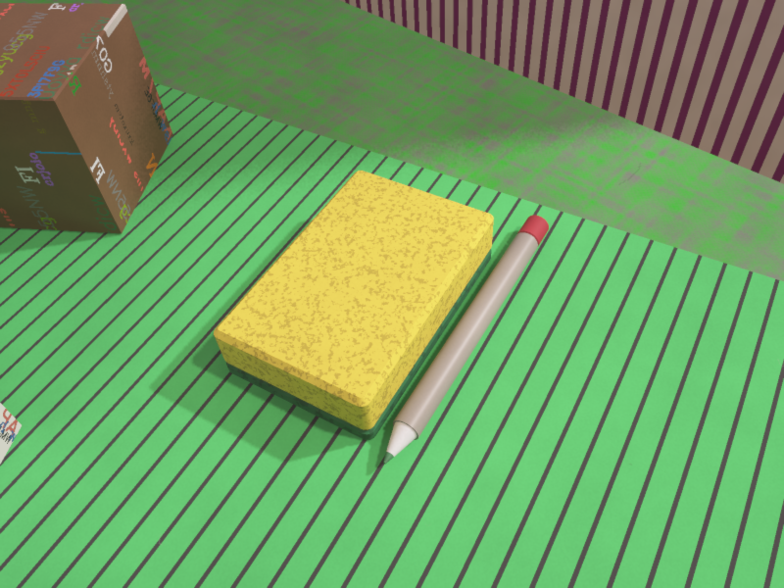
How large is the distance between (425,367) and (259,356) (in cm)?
6.0

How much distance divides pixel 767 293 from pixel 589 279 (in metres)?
0.066

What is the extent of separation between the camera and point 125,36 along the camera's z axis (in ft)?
0.987

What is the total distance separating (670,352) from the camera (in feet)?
0.823

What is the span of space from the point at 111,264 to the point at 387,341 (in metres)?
0.138

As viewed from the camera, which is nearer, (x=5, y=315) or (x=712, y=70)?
(x=5, y=315)

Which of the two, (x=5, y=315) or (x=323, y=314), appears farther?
(x=5, y=315)

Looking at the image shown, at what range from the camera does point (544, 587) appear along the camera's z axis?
0.663 feet

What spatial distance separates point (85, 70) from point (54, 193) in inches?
2.13

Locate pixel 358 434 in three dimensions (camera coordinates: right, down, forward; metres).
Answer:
(-0.011, 0.047, 0.234)

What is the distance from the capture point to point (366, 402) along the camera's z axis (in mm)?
218

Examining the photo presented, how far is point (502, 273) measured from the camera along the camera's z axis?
0.267m

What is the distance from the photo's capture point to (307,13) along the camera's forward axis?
0.424 meters

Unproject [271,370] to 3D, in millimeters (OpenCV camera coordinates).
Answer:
(-40, 26, 234)

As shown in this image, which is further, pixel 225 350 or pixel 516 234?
pixel 516 234

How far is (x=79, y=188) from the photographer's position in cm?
28.9

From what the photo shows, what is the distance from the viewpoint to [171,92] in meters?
0.377
